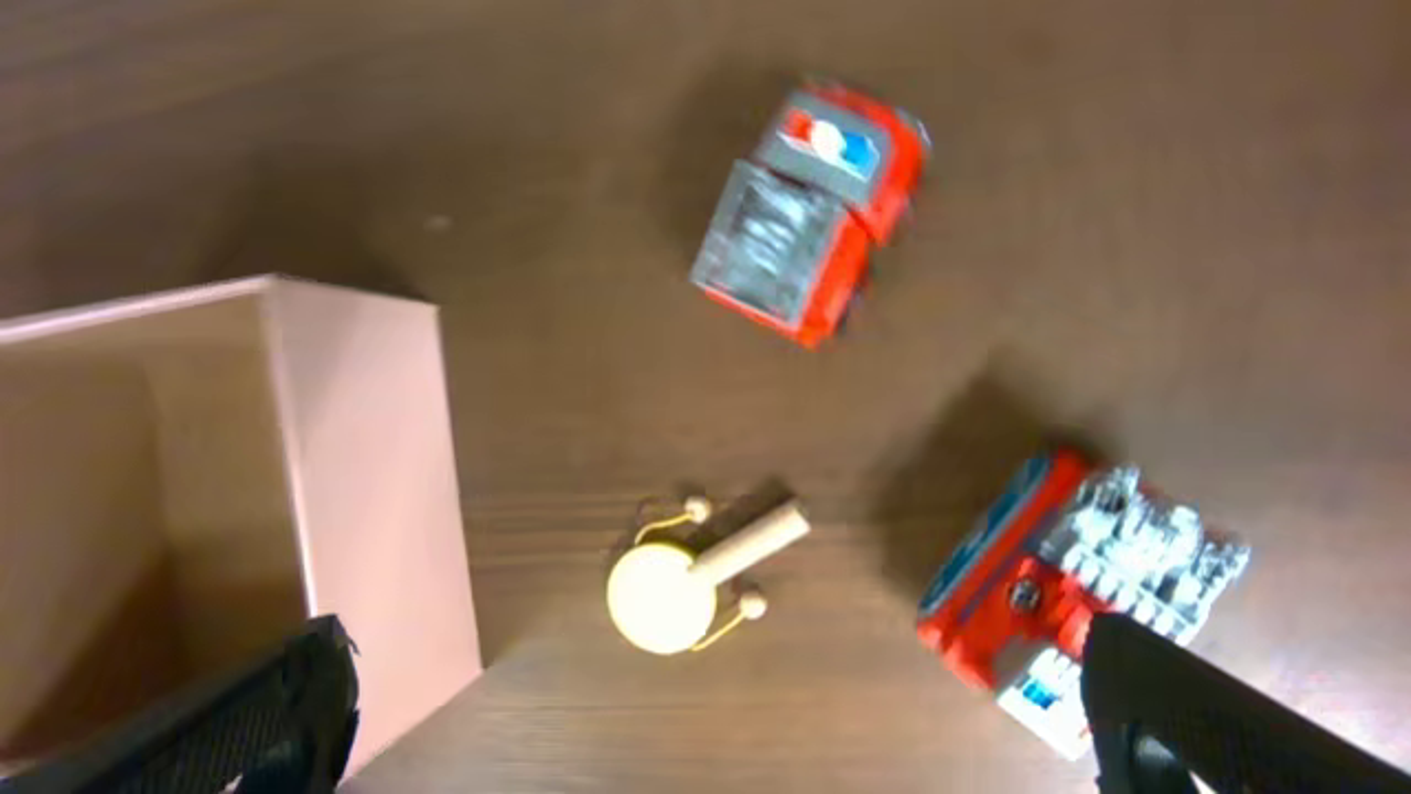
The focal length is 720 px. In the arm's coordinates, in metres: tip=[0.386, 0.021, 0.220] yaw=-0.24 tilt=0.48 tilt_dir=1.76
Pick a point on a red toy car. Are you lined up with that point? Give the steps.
Red toy car: pixel (816, 199)
Spot straight below the gripper: (809, 476)
Gap right in the image ≈ 0.006 m
Gap up in the image ≈ 0.100 m
Image right, in the arm's axes = (cos(yaw), sin(yaw)) = (cos(-0.24), sin(-0.24)) = (0.971, -0.238)
Image up, in the arm's axes = (-sin(yaw), cos(yaw)) = (0.238, 0.971)
Move = gap right × image right + gap up × image up = 0.006 × (0.971, -0.238) + 0.100 × (0.238, 0.971) = (0.030, 0.096) m
Target = tip + move = (0.386, 0.021) + (0.030, 0.096) = (0.416, 0.117) m
Distance to move = √(0.030² + 0.096²) = 0.101 m
Lined up (within 0.02 m)? 0.101 ≥ 0.02, so no
